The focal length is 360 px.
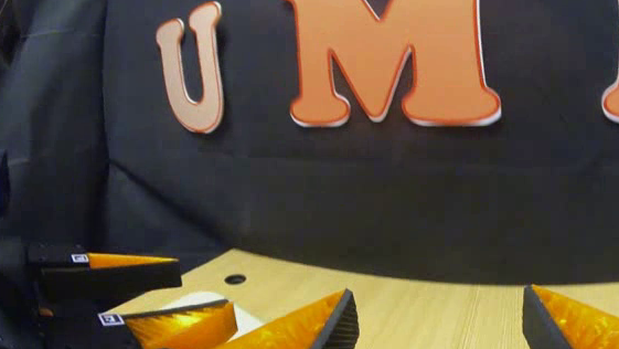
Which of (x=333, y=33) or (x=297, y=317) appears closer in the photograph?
(x=297, y=317)

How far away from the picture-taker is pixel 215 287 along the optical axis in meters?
0.751

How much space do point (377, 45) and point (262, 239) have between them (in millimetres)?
546

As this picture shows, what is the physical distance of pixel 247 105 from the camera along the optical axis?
66.6 centimetres

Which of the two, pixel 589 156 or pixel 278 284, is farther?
pixel 278 284

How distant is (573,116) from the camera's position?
1.228ft

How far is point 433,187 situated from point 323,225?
249mm

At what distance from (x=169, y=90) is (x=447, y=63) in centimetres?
65.2

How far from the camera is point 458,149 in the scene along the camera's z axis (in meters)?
0.486

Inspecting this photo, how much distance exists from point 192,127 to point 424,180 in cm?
52.7

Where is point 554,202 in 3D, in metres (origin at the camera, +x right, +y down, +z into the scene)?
(0.366, 0.058, 0.442)

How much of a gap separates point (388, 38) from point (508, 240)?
1.380 feet

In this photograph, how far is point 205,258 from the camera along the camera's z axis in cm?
89.2

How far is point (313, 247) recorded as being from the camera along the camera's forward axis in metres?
0.742

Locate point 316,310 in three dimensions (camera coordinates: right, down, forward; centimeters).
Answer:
(-0.1, 6.6, 14.4)

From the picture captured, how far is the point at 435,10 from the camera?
41.7cm

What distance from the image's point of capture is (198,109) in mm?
747

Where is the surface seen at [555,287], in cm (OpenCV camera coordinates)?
(42.9, 25.7, 50.6)

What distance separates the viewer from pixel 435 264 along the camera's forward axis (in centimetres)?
61.2

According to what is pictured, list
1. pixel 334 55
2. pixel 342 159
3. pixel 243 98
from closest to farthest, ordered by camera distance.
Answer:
pixel 334 55 < pixel 342 159 < pixel 243 98

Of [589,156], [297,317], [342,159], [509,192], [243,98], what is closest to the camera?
[297,317]

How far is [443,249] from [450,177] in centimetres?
16.7

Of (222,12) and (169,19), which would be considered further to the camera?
(169,19)
